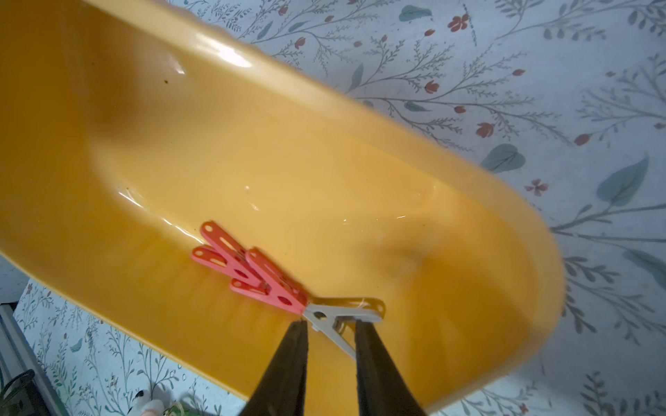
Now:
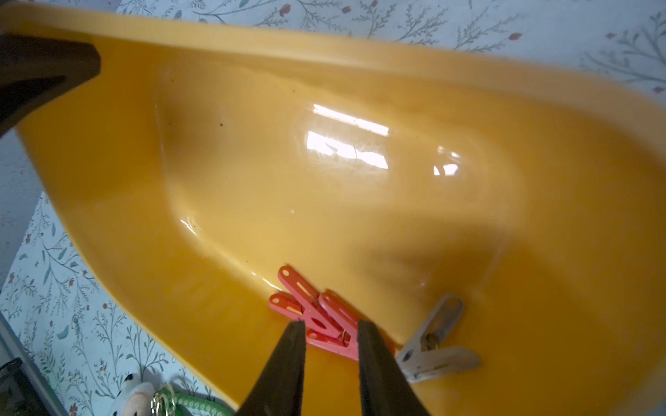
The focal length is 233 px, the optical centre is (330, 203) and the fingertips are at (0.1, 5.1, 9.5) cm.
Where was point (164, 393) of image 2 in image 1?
[174, 412]
